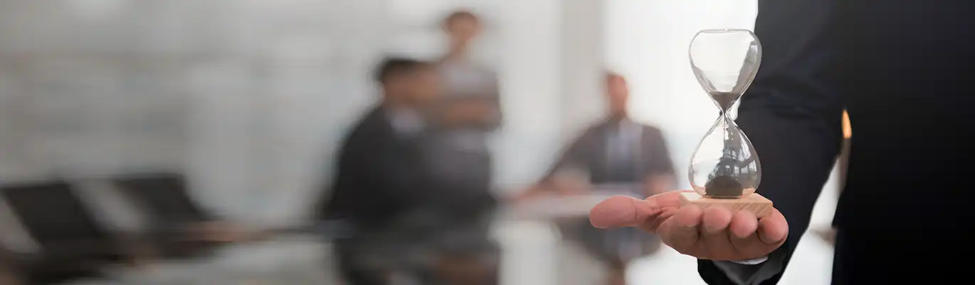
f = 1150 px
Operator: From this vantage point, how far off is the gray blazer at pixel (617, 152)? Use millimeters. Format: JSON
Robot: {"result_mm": 4723}
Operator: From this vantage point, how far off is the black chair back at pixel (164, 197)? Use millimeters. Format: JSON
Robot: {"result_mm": 4685}
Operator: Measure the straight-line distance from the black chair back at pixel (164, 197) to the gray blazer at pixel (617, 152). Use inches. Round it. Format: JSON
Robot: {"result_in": 73}
